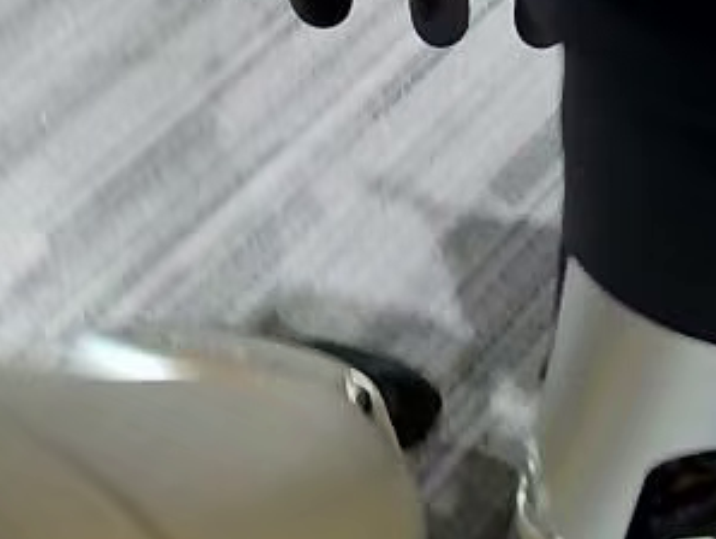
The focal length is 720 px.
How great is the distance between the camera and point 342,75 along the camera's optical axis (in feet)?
1.942

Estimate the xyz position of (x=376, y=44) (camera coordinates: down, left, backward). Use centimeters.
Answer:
(-18.4, -1.5, -59.5)

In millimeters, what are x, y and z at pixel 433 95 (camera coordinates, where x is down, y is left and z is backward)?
(-141, -61, -580)

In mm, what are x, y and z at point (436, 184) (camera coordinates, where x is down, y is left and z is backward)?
(-67, -61, -566)

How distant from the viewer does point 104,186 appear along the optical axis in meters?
0.598

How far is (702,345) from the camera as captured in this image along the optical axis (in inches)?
3.22

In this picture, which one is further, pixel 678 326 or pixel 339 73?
pixel 339 73

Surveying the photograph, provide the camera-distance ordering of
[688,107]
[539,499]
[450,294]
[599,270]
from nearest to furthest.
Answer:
[688,107]
[599,270]
[539,499]
[450,294]

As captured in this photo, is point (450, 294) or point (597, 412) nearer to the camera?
point (597, 412)

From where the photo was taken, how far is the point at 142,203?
1.942ft

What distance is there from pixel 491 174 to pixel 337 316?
0.160 meters

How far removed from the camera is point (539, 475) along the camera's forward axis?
12.2 centimetres

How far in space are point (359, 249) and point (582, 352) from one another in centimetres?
46.8

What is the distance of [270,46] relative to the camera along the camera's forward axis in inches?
23.74

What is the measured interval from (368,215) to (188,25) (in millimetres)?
214

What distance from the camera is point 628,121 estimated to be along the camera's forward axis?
2.71 inches

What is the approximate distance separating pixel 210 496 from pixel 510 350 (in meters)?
0.371

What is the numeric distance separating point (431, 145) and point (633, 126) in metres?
0.511

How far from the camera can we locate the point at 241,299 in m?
0.568

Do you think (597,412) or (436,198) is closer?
(597,412)

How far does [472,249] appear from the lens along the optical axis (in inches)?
21.79

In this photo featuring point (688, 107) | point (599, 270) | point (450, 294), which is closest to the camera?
point (688, 107)

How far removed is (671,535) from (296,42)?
55.0 centimetres
